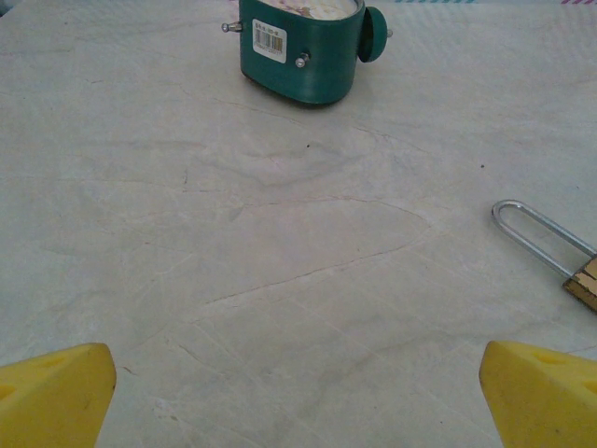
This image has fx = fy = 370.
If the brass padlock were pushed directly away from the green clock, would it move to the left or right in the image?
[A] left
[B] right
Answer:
B
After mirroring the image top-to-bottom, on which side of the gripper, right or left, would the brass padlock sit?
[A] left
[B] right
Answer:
B
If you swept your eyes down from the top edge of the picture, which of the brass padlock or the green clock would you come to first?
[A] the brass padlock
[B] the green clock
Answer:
B
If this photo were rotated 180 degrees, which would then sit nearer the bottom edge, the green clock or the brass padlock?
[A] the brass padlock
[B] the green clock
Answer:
B
